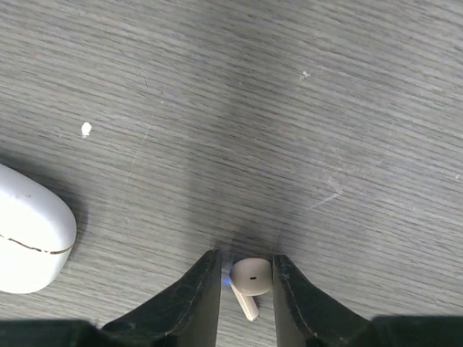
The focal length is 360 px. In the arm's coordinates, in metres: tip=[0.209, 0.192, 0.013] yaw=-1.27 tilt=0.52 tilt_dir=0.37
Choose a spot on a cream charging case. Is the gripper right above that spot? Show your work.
Cream charging case: pixel (15, 226)
Where the gripper would land: (244, 261)
Gap right in the picture ~ -0.079 m
Gap up in the picture ~ 0.023 m
Picture right, in the arm's axes = (cos(yaw), sin(yaw)) = (cos(-1.27), sin(-1.27)) = (0.296, -0.955)
Picture up, in the arm's axes = (-sin(yaw), cos(yaw)) = (0.955, 0.296)
Move = gap right * picture right + gap up * picture up = -0.079 * (0.296, -0.955) + 0.023 * (0.955, 0.296) = (-0.001, 0.082) m
Target = tip + move = (0.209, 0.192) + (-0.001, 0.082) = (0.208, 0.274) m
Length of the move = sqrt((-0.001)**2 + 0.082**2) = 0.082 m
Lined up (within 0.02 m)? 0.082 >= 0.02, so no
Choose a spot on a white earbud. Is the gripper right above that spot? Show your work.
White earbud: pixel (251, 274)
Where the gripper would land: (244, 261)
Gap right in the picture ~ 0.003 m
Gap up in the picture ~ -0.004 m
Picture right, in the arm's axes = (cos(yaw), sin(yaw)) = (cos(-1.27), sin(-1.27)) = (0.296, -0.955)
Picture up, in the arm's axes = (-sin(yaw), cos(yaw)) = (0.955, 0.296)
Move = gap right * picture right + gap up * picture up = 0.003 * (0.296, -0.955) + (-0.004) * (0.955, 0.296) = (-0.003, -0.004) m
Target = tip + move = (0.209, 0.192) + (-0.003, -0.004) = (0.206, 0.188) m
Length of the move = sqrt((-0.003)**2 + (-0.004)**2) = 0.005 m
Lined up (within 0.02 m)? 0.005 < 0.02, so yes
